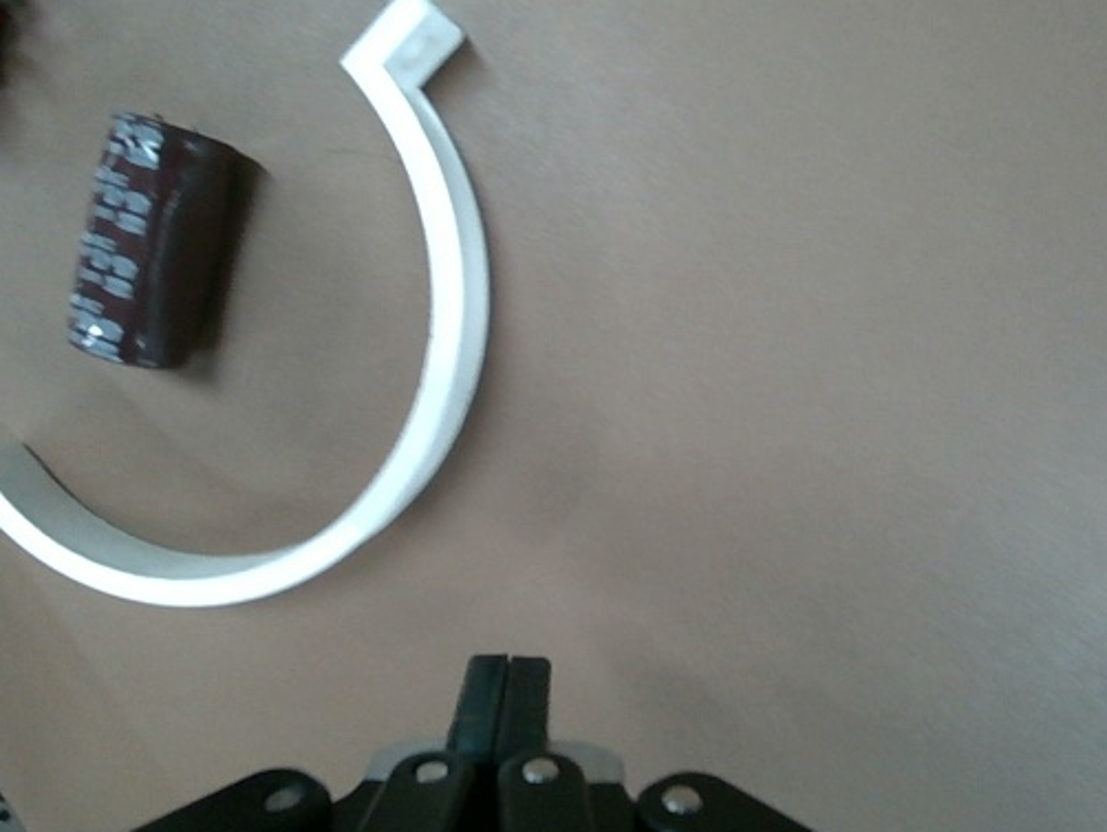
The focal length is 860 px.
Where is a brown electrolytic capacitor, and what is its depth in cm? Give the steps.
Position in the image: (157, 241)
Opposite edges: (130, 366), (180, 128)
Size in pixels = √((180 − 130)² + (366 − 128)²) = 243 px
Real size ≈ 6.0 cm
Distance from the camera = focal length × real size ÷ size in pixels = 860 × 6.0 ÷ 243 = 21.2 cm
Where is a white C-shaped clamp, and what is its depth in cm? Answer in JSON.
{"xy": [446, 316], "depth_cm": 20.4}
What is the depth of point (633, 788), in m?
0.23
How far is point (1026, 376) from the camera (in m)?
0.20
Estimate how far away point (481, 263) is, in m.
0.22
